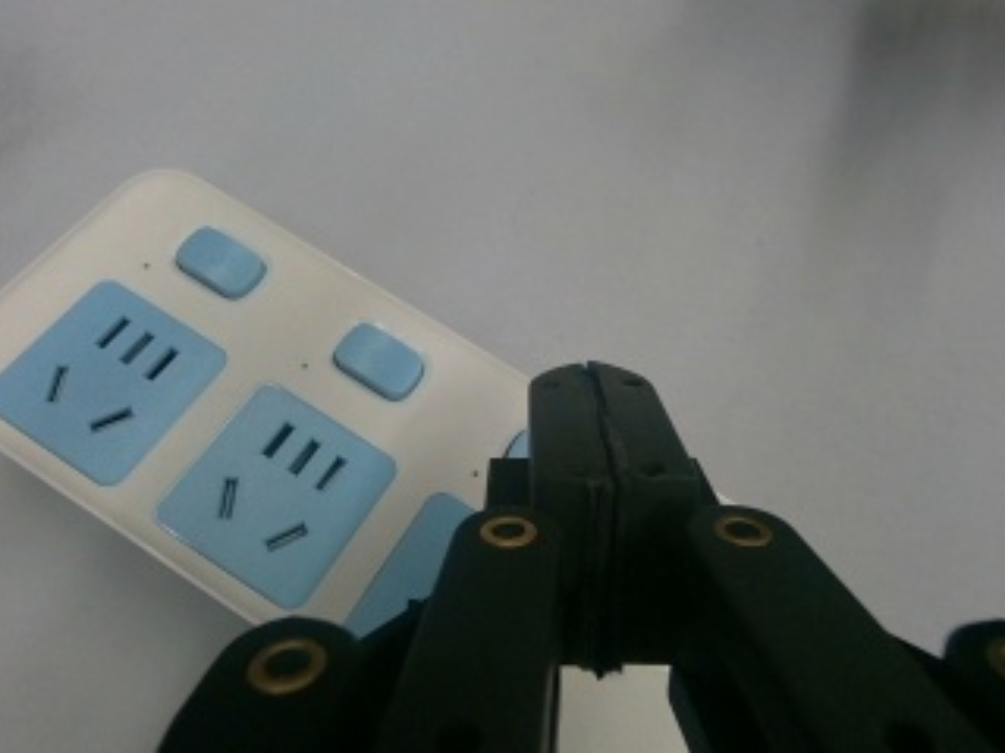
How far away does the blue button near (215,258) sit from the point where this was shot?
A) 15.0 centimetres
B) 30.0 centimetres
A
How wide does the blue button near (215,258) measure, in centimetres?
1.2 centimetres
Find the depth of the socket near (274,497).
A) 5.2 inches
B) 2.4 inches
A
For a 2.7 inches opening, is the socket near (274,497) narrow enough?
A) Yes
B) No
A
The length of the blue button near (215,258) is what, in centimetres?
1.9 centimetres
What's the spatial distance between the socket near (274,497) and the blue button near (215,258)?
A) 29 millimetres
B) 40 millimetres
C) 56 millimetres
C
